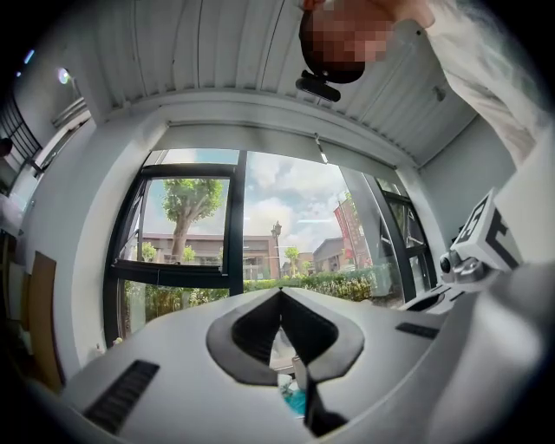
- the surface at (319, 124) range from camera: 49 inches.
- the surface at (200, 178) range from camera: 37 inches.
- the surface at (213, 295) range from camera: 26 inches.
